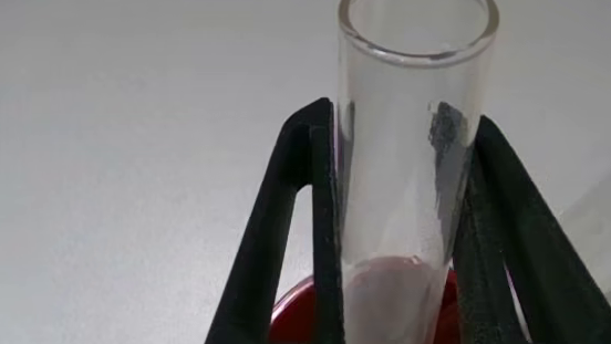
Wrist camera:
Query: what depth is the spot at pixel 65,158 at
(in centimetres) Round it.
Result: around 35 centimeters
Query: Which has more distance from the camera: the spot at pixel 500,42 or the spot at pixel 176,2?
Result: the spot at pixel 176,2
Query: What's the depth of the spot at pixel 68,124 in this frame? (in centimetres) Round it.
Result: around 35 centimeters
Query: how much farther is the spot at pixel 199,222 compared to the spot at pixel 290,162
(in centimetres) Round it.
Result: around 20 centimeters
